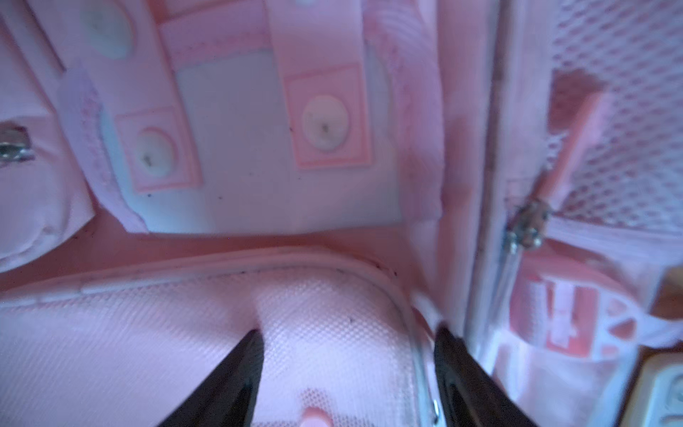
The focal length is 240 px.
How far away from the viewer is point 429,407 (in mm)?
93

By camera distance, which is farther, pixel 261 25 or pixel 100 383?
pixel 100 383

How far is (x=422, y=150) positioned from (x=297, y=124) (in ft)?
0.121

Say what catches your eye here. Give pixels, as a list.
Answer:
- zipper (524, 225)

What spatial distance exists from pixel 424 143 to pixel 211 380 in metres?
0.089

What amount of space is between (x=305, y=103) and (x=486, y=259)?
0.235ft

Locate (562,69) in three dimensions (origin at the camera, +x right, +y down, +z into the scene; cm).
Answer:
(5.5, -3.2, 6.1)

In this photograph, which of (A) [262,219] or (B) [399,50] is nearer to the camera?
(B) [399,50]

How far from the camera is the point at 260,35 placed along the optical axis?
6.4cm

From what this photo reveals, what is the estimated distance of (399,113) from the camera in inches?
2.59

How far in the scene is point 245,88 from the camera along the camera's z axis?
0.229 ft

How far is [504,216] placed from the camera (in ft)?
0.235

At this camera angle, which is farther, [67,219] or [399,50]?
[67,219]

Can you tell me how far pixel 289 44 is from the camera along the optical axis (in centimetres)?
6.4

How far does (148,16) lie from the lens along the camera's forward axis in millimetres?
65

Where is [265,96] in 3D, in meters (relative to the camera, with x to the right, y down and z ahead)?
(-0.023, -0.029, 0.069)

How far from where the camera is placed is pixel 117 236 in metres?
0.094

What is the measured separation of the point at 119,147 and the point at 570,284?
0.148 metres
